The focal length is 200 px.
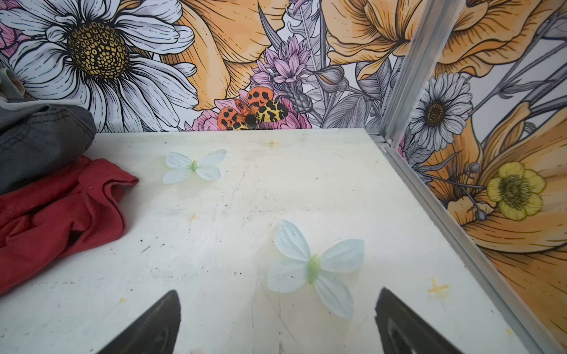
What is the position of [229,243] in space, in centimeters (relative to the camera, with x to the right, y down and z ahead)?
(-5.7, 6.1, 23.0)

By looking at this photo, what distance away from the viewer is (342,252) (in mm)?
225

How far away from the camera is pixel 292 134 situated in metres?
0.405

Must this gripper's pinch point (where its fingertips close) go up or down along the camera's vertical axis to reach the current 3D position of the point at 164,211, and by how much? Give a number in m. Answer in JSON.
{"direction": "up", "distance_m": 0.020}

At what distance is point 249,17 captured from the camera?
0.326 meters

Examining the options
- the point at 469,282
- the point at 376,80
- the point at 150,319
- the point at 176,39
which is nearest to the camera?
the point at 150,319

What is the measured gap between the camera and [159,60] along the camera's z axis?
357 millimetres

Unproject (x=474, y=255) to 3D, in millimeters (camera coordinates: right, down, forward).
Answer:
(277, 90, 280)

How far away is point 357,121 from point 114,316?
49.8cm

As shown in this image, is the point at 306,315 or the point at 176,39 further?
the point at 176,39

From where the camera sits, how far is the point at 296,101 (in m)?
0.416

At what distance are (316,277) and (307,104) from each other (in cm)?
33.4

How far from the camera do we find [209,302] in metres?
0.186

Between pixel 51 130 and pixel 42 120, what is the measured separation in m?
0.011

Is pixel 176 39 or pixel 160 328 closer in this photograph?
pixel 160 328

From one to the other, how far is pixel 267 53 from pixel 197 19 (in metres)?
0.121

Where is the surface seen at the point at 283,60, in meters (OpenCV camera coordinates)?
(0.010, -0.220, 0.367)

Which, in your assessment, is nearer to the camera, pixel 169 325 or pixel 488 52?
pixel 169 325

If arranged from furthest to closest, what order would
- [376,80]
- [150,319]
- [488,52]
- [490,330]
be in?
[376,80]
[488,52]
[490,330]
[150,319]

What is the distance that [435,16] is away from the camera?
323mm

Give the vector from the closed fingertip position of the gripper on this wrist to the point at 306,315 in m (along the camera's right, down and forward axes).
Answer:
(0.027, 0.059, 0.086)

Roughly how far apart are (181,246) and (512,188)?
405mm

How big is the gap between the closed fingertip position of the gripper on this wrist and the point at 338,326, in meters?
0.117

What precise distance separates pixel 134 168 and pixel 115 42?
207mm

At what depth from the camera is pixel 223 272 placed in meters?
0.207

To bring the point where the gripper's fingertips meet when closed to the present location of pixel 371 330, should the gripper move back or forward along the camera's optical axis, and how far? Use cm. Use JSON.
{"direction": "forward", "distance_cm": 7.9}

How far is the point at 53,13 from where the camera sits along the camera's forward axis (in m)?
0.311
